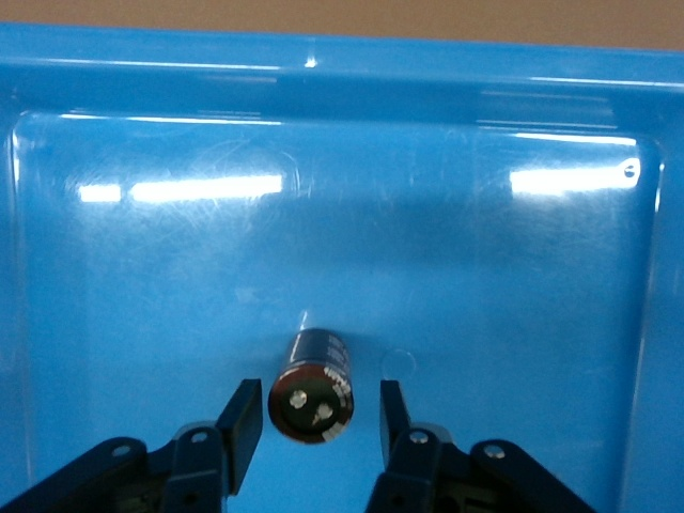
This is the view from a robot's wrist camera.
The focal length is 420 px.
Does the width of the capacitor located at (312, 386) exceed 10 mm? Yes.
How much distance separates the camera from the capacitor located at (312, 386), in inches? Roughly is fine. 6 in.
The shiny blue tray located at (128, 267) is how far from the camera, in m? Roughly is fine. 0.18 m.
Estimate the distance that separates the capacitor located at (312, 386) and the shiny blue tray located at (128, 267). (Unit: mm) 103 mm.
